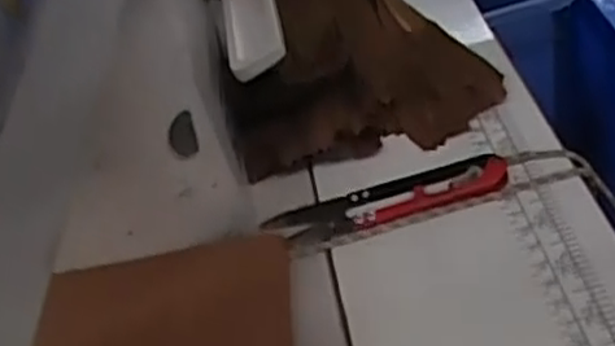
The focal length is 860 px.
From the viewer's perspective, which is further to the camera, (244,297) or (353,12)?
(353,12)

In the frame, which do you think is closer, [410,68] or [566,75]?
[410,68]

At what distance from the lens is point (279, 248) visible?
353 millimetres

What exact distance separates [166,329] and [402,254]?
0.317 ft

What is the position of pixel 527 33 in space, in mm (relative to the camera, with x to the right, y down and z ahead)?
(149, -95, 573)

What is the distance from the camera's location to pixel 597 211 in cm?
34.1

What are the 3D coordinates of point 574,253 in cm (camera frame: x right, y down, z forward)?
(10.3, 3.1, 32.8)

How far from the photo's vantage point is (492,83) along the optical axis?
0.413m

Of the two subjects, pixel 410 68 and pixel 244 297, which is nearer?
pixel 244 297

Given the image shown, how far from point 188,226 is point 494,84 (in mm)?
166

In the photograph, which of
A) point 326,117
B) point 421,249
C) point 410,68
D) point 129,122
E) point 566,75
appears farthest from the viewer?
point 566,75

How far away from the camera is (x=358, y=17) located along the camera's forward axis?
0.443 metres

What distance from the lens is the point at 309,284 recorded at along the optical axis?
34.6 centimetres

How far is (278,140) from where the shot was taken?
39.1 cm

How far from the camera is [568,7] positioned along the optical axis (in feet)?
1.894

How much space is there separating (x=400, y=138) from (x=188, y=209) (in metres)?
0.112

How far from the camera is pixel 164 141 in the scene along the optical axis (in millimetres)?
321

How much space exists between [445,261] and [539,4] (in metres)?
0.316

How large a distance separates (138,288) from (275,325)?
5.6 centimetres

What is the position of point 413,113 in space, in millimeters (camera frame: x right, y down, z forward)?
(50, -28, 402)

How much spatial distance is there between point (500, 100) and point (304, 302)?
145 millimetres

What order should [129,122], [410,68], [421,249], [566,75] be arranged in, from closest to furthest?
[129,122] → [421,249] → [410,68] → [566,75]

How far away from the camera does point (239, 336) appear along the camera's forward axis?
1.052 feet
